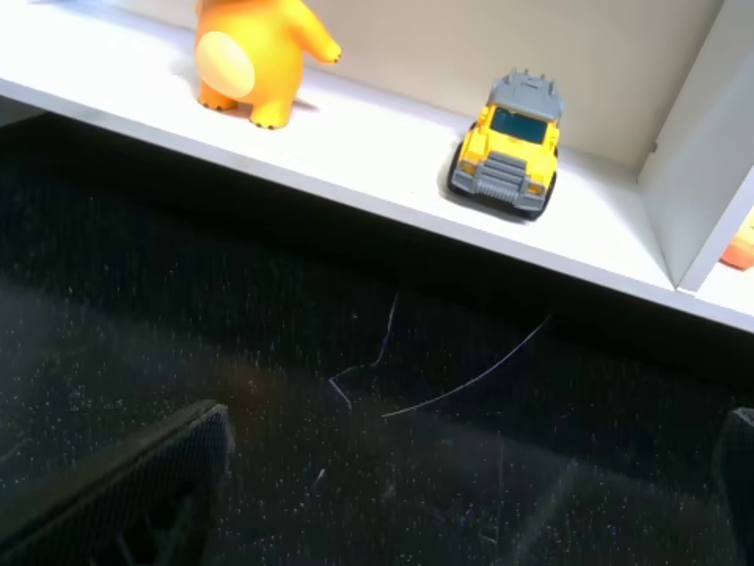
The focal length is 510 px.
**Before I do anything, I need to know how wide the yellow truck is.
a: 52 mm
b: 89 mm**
a

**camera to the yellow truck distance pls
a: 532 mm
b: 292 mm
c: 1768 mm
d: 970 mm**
b

